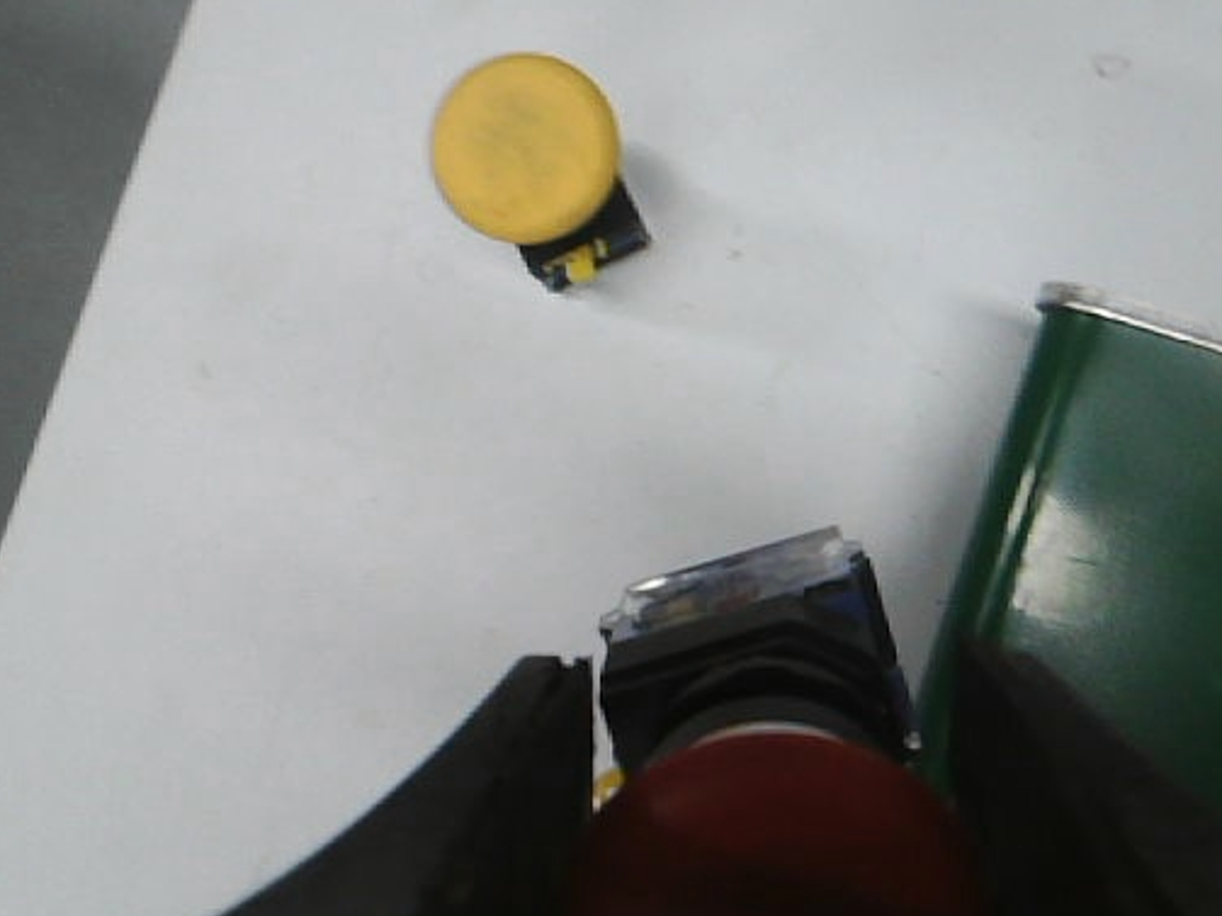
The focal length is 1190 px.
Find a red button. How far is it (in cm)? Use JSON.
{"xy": [773, 902], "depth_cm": 9.8}
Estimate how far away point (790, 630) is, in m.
0.138
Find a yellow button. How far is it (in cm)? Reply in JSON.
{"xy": [525, 146], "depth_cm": 24.0}
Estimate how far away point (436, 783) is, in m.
0.093
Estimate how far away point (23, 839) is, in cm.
31.6
